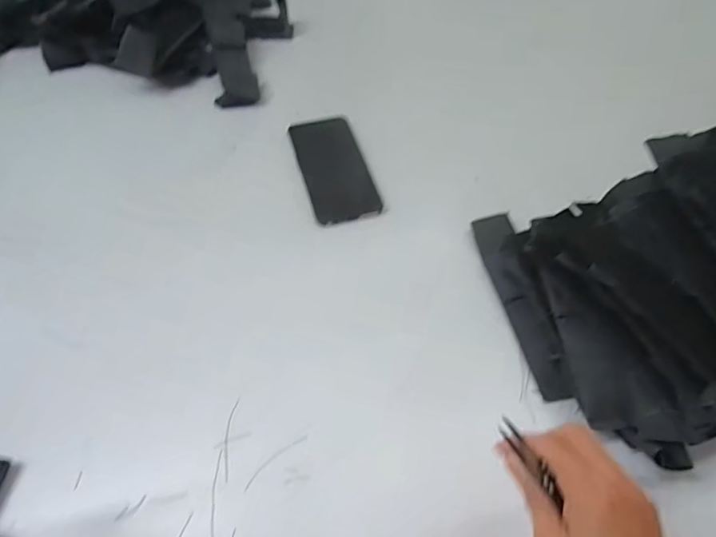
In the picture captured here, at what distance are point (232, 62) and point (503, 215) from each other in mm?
424

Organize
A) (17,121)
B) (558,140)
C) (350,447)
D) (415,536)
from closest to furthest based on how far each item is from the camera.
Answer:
(415,536) < (350,447) < (558,140) < (17,121)

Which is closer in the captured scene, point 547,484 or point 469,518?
point 547,484

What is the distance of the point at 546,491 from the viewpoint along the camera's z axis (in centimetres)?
26.2

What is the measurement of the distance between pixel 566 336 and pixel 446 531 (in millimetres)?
188

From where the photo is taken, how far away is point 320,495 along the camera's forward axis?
38.4 cm

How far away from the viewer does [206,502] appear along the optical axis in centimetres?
38.5

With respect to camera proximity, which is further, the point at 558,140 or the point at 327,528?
the point at 558,140

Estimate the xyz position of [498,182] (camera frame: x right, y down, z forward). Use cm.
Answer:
(16.0, -9.8, 56.6)

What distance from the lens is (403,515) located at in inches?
14.73

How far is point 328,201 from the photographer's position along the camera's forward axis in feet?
1.82

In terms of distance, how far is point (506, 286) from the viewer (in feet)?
1.59

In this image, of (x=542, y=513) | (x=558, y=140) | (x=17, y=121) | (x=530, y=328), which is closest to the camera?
(x=542, y=513)

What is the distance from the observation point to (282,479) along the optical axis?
391 mm

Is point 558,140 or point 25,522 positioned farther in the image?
point 558,140

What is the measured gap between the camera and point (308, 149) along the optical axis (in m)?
0.60

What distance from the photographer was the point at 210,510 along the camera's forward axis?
0.38 metres

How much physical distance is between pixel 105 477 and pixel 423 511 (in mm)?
252

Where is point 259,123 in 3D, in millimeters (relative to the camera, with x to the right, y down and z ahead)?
(-127, -186, 636)

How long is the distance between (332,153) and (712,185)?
15.09 inches

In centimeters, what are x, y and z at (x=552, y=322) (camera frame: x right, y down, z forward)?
(17.3, 4.8, 44.1)

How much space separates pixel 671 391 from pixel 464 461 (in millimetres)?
165

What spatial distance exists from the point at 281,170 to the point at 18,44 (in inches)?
18.53
